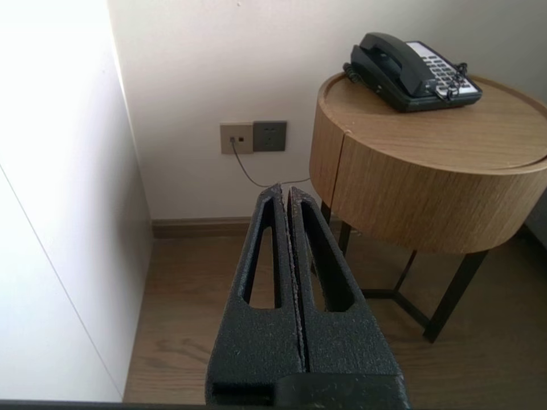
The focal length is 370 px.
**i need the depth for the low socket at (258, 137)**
About 98.9 cm.

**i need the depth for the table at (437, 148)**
About 55.3 cm.

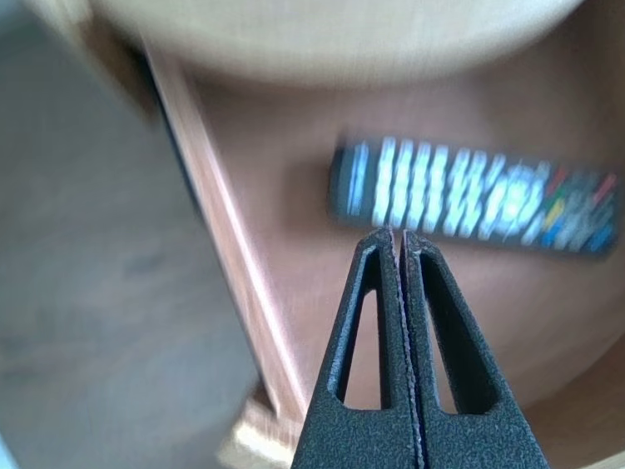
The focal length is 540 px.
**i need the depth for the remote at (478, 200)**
About 32.9 cm.

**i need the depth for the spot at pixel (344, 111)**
About 35.3 cm.

